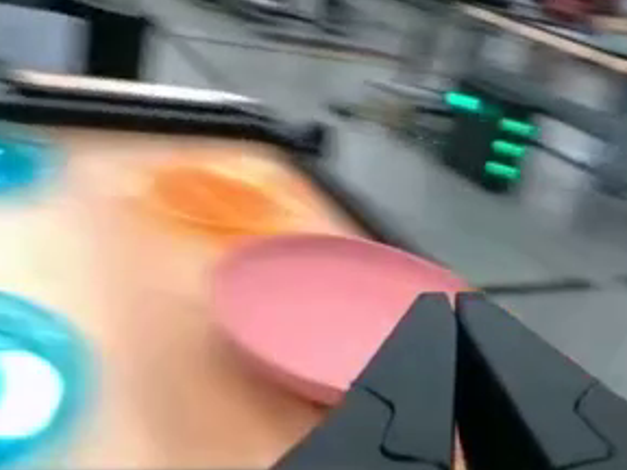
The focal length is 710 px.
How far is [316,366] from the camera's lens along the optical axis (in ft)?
1.393

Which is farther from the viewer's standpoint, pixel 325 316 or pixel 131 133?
pixel 131 133

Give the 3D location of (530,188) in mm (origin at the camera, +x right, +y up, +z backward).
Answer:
(1055, 227, -3379)

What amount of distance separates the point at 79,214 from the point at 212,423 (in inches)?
9.06

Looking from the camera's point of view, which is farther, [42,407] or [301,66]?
[301,66]

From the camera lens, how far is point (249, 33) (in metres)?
4.382

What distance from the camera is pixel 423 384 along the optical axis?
0.073 metres

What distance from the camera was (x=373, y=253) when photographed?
1.819 ft

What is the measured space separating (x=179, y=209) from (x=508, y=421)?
514 millimetres

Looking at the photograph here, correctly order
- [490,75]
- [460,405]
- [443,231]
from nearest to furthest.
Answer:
1. [460,405]
2. [443,231]
3. [490,75]

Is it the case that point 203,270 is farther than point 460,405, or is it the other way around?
point 203,270

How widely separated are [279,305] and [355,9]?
14.279 ft

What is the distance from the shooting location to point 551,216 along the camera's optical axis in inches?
121.86

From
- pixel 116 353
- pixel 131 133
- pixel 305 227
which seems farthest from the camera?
pixel 131 133

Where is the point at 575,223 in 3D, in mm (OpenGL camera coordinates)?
(1178, 53, -3102)

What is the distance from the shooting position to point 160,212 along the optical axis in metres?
0.561

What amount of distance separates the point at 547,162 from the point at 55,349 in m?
3.488

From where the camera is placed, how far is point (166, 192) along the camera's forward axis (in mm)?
595

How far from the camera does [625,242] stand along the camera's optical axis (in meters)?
3.016

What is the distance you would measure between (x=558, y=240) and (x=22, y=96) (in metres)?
2.532

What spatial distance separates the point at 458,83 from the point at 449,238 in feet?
3.038

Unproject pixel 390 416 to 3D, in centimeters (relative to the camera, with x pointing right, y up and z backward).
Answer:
(0.7, -1.7, -6.7)

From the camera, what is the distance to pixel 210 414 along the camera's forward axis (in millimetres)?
370
